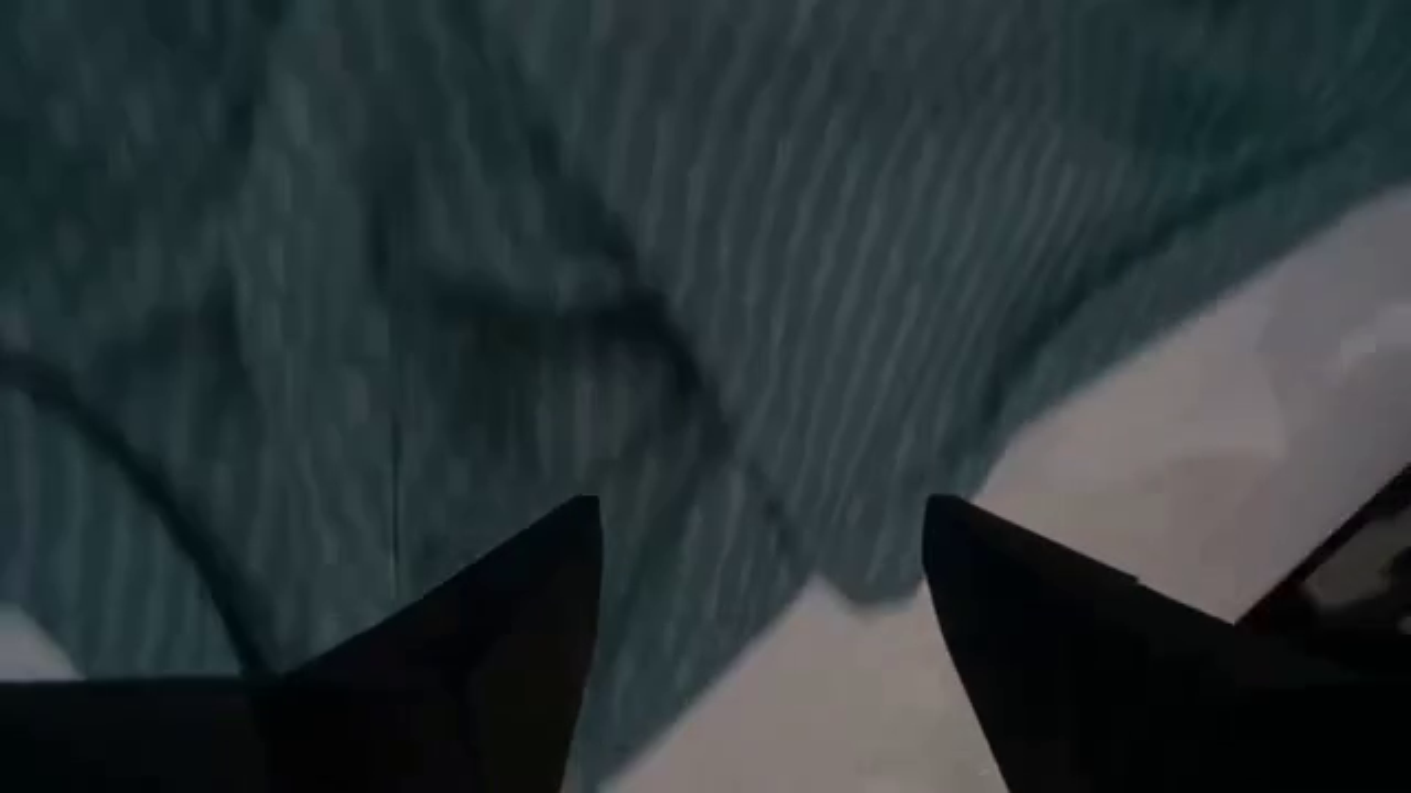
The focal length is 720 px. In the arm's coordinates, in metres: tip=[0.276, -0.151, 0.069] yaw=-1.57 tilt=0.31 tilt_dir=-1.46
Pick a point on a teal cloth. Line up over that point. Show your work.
Teal cloth: at (468, 261)
Where the gripper would land: (671, 403)
Gap right in the image ≈ -0.042 m
Gap up in the image ≈ 0.035 m
Image right, in the arm's axes = (cos(yaw), sin(yaw)) = (cos(-1.57), sin(-1.57)) = (0.001, -1.000)
Image up, in the arm's axes = (-sin(yaw), cos(yaw)) = (1.000, 0.001)
Move = gap right × image right + gap up × image up = -0.042 × (0.001, -1.000) + 0.035 × (1.000, 0.001) = (0.035, 0.042) m
Goal = tip + move = (0.276, -0.151) + (0.035, 0.042) = (0.311, -0.109) m
Distance to move = √(0.035² + 0.042²) = 0.055 m
Lined up before moving (within 0.02 m)? 0.055 ≥ 0.02, so no
